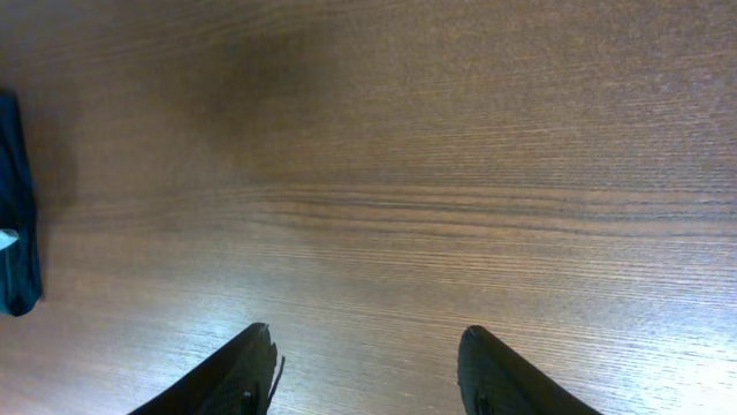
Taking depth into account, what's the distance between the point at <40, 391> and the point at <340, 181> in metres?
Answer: 0.544 m
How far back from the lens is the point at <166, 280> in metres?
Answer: 0.391 m
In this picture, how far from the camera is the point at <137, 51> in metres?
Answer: 0.373 m
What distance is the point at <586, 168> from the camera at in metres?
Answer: 0.237 m
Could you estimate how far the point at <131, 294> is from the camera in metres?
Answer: 0.415 m
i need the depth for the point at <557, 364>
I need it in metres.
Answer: 0.255 m
